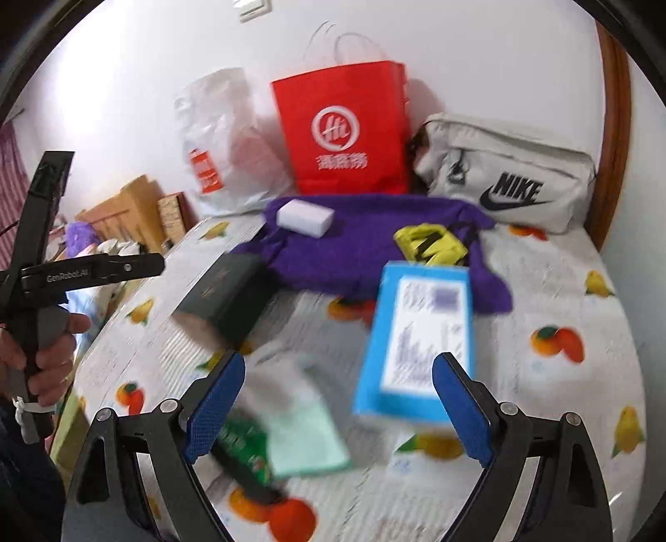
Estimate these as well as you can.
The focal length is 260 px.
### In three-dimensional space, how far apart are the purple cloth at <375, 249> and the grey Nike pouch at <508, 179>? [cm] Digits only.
25.9

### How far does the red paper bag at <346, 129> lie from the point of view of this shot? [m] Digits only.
0.391

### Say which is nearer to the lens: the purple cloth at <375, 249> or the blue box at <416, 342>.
blue box

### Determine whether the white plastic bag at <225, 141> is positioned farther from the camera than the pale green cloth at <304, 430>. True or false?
True

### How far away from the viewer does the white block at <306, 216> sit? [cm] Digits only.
40.3

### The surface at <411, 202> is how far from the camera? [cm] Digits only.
41.6

